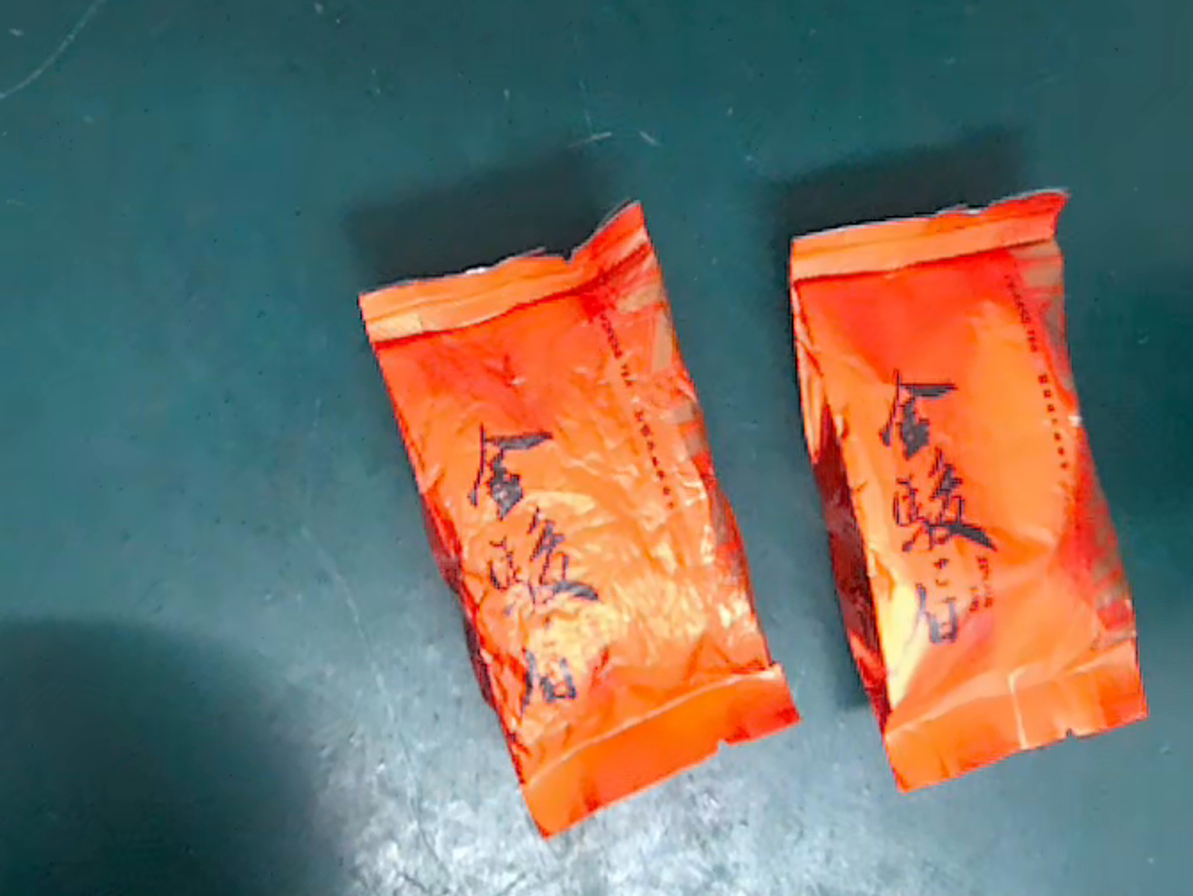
What's the grasp width for the red sachet at pixel (x=526, y=352)? Use a full sentence.
=> To grasp the red sachet at pixel (x=526, y=352), the gripper must open about 2.0 inches.
How far is the red sachet at pixel (x=526, y=352) from me, looking through this camera? Use a full sentence.
=> The red sachet at pixel (x=526, y=352) has a depth from the camera of 8.3 inches.
Give an estimate of the overall length of the red sachet at pixel (x=526, y=352). Use a full sentence.
=> Judging from the image, the red sachet at pixel (x=526, y=352) is about 3.7 inches long.
